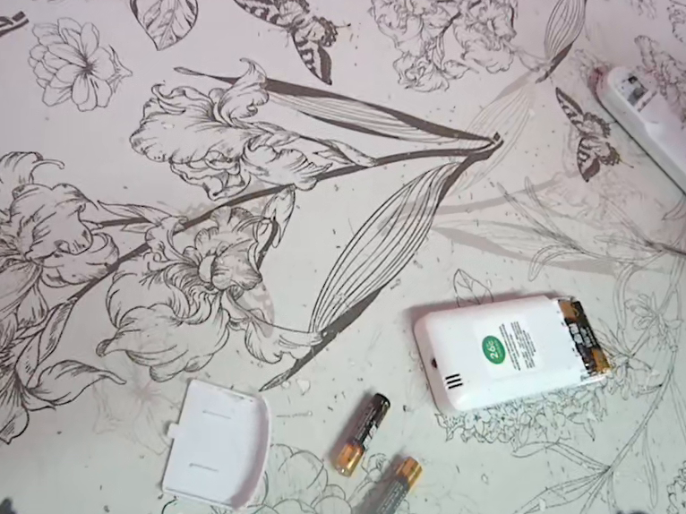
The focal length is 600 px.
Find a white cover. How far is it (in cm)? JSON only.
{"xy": [217, 442], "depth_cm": 28.5}
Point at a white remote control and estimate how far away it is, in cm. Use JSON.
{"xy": [499, 353], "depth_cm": 34.8}
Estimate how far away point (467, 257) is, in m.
0.400
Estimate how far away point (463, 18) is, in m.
0.530
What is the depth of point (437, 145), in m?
0.441
